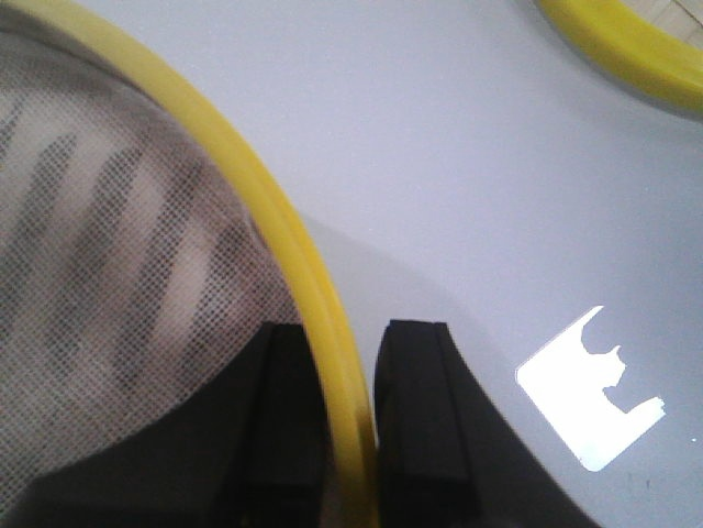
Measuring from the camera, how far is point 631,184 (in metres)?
0.223

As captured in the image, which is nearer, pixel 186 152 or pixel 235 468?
pixel 235 468

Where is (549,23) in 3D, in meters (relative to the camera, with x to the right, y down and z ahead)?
(0.085, -0.092, 0.233)

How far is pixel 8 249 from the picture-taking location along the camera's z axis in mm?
148

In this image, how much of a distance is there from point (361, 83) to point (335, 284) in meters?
0.086

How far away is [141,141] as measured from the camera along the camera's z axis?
0.144 meters

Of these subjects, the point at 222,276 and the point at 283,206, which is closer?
the point at 283,206

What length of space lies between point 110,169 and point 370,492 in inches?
4.24

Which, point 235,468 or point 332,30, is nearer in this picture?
point 235,468

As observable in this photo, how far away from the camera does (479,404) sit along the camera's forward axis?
0.088m

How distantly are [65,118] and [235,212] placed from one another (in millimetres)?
52

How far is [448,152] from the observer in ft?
0.737

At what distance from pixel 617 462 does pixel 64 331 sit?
19.7cm

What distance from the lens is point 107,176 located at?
14.5 cm

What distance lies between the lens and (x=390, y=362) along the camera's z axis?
3.86 inches

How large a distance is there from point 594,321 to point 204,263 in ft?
0.507

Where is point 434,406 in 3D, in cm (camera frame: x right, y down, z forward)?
(1.3, 2.6, 8.6)

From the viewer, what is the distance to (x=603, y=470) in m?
0.206

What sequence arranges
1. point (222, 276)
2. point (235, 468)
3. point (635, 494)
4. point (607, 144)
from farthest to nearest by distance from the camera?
point (607, 144) > point (635, 494) > point (222, 276) > point (235, 468)

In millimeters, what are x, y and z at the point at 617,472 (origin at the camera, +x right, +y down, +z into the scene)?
(101, 88, 206)

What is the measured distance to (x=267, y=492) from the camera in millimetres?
72

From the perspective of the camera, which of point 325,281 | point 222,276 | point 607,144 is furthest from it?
point 607,144

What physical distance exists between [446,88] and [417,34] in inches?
1.06
